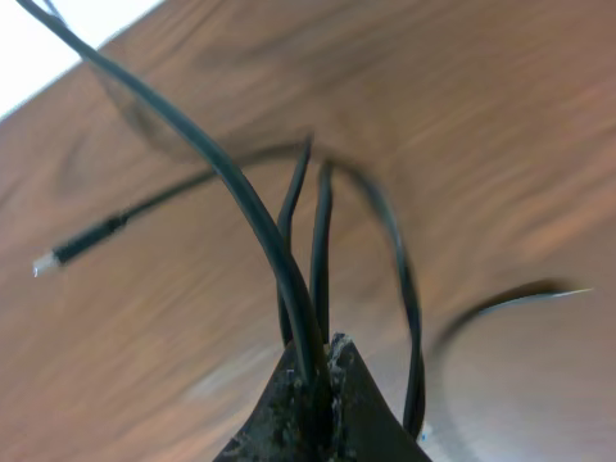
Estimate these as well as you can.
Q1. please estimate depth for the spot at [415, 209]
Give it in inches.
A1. 12.7 in

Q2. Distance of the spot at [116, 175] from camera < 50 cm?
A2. yes

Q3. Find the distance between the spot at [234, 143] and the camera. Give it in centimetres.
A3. 35.3 cm

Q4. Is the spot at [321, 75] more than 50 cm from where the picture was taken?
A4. no

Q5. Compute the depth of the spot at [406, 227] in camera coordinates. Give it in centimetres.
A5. 32.3 cm

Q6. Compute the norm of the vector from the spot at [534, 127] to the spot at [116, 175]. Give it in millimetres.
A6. 348 mm

